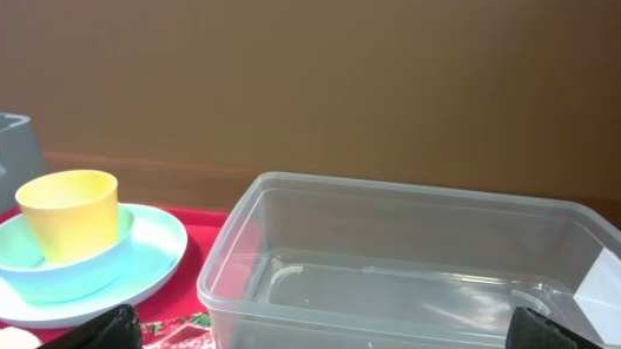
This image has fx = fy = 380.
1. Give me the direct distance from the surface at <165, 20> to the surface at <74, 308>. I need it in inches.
16.0 in
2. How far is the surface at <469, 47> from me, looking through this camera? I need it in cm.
53.0 cm
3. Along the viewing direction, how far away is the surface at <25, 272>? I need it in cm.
29.8 cm
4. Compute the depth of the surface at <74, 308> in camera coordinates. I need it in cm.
32.4 cm
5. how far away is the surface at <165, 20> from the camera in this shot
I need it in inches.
21.9 in
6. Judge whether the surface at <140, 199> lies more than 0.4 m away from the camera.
yes
